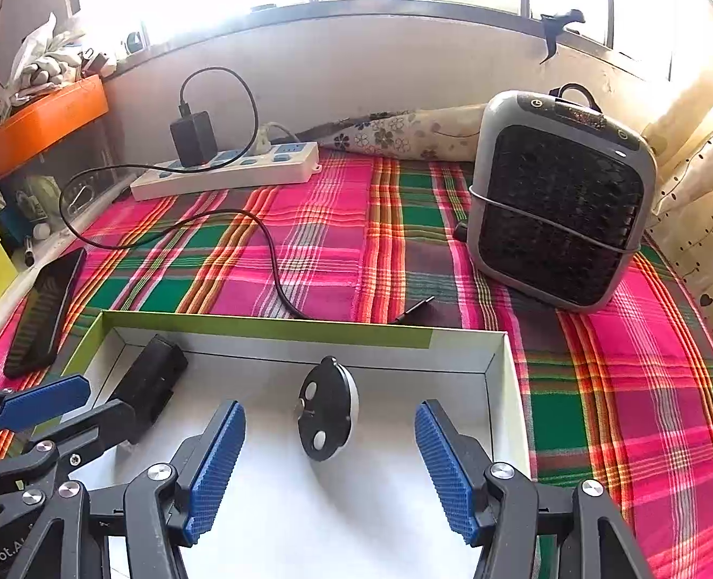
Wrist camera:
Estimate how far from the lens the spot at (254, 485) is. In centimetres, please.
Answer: 12.9
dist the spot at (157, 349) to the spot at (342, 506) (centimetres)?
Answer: 12.6
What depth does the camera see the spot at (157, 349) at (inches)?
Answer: 6.1
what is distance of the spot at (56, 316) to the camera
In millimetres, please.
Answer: 202
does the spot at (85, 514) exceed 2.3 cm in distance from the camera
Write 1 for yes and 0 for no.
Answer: 1
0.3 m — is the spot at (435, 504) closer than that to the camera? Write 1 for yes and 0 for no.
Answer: 1
